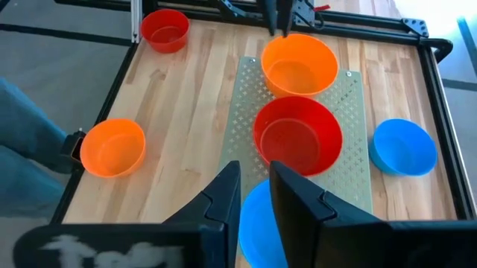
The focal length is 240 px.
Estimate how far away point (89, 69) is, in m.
1.585
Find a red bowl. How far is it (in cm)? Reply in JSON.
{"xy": [297, 129], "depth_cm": 36.4}
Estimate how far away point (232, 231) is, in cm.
7.1
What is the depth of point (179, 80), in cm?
57.5
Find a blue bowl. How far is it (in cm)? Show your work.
Position in the image: (403, 151)
Endpoints: (401, 174), (405, 120)
Apparent size = sqrt((405 - 401)^2 + (174 - 120)^2) = 54 px
Actual size ≈ 11.1 cm
Depth = focal length * actual size / apparent size = 240 * 11.1 / 54 = 49.3 cm
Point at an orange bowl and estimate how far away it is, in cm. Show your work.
Position in the image: (113, 146)
Endpoints: (112, 119), (112, 177)
Apparent size = 177 - 119 = 58 px
Actual size ≈ 11.4 cm
Depth = focal length * actual size / apparent size = 240 * 11.4 / 58 = 47.2 cm
